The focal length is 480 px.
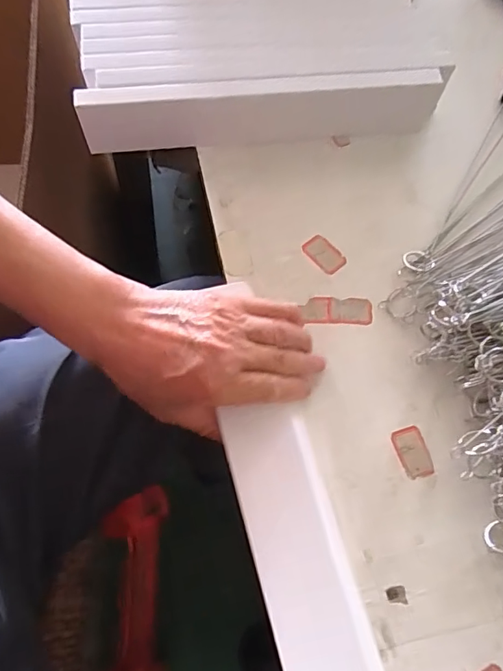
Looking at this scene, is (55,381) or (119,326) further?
(55,381)

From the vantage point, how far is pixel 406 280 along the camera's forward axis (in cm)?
39.8

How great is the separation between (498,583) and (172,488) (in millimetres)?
857

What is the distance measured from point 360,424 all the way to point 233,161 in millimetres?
259

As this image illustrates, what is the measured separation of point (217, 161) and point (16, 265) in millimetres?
210

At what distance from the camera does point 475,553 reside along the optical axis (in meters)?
0.317

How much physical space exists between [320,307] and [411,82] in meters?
0.215

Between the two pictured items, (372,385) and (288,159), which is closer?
(372,385)

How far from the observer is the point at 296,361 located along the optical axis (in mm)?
342

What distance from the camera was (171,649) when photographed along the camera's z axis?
828 millimetres

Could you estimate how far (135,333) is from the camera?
312 mm

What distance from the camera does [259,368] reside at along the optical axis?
321 mm

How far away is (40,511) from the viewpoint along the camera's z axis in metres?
0.398

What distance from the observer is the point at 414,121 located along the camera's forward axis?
460mm

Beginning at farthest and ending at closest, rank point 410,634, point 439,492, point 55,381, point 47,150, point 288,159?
point 47,150, point 288,159, point 55,381, point 439,492, point 410,634

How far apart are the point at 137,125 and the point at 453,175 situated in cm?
28.7

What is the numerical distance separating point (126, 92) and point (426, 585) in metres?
0.437

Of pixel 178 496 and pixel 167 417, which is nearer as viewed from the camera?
pixel 167 417

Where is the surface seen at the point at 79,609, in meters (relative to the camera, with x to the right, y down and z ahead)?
(-0.179, 0.285, 0.484)

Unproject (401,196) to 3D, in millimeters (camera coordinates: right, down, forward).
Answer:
(136, -125, 443)

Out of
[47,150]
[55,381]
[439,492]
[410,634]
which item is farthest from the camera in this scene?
[47,150]

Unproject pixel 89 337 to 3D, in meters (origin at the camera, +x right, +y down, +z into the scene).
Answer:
(-0.106, 0.002, 0.315)

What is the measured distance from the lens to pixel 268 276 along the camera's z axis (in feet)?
1.320
